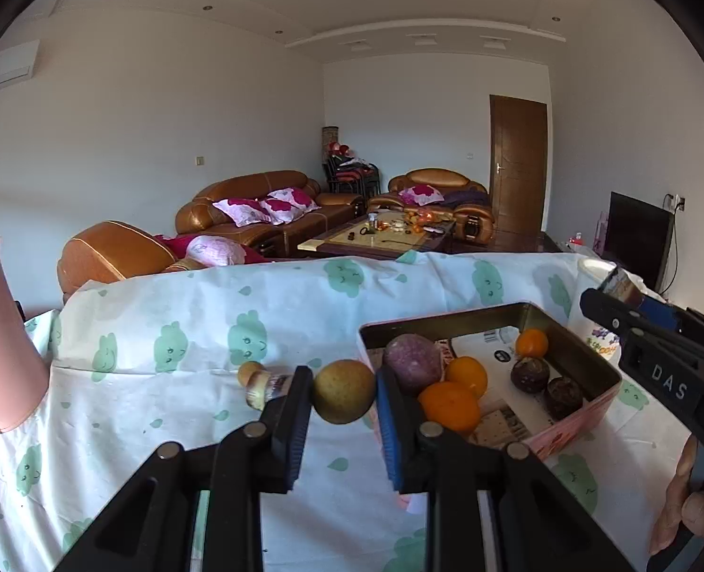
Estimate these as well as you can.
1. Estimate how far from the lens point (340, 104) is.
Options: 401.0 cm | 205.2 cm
401.0 cm
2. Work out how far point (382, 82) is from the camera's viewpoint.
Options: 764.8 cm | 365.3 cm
365.3 cm
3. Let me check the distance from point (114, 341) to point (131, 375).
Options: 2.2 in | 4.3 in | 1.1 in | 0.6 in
2.2 in
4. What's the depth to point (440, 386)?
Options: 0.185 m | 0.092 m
0.185 m
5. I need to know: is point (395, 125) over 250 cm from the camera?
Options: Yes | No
Yes
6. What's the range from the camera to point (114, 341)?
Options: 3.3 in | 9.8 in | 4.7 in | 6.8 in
9.8 in
